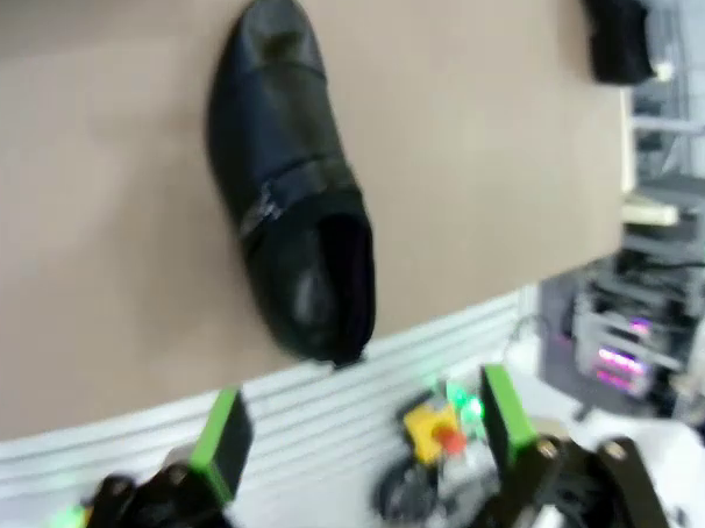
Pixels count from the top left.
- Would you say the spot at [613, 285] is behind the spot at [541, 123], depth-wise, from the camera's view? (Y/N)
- Y
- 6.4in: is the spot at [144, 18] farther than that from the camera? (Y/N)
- Y
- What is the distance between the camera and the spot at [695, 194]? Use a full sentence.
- The depth of the spot at [695, 194] is 61.4in.
